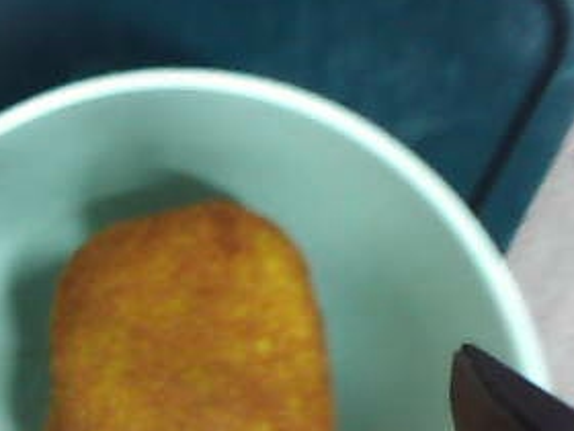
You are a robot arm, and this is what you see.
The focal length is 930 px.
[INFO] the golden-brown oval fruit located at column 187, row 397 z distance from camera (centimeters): 16
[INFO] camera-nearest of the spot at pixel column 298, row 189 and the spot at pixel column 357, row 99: spot at pixel column 298, row 189
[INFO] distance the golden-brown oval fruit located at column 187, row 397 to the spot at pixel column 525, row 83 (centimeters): 12
